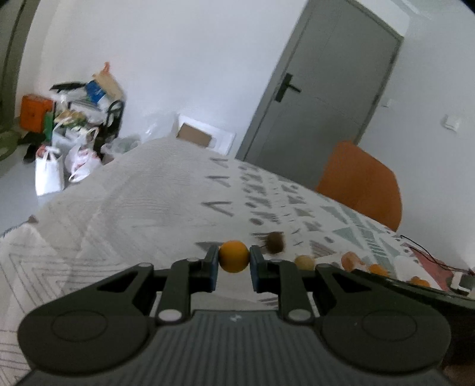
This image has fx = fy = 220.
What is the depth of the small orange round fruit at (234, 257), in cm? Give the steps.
Physical size ≈ 2.1 cm
Opposite edges: (234, 240), (234, 273)
Apparent size = 273 - 240 = 33 px
Distance from the camera = focal length * physical size / apparent size = 220 * 2.1 / 33 = 14.0 cm
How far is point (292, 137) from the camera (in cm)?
166.0
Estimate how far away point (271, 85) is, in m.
1.47
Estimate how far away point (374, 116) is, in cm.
149.6
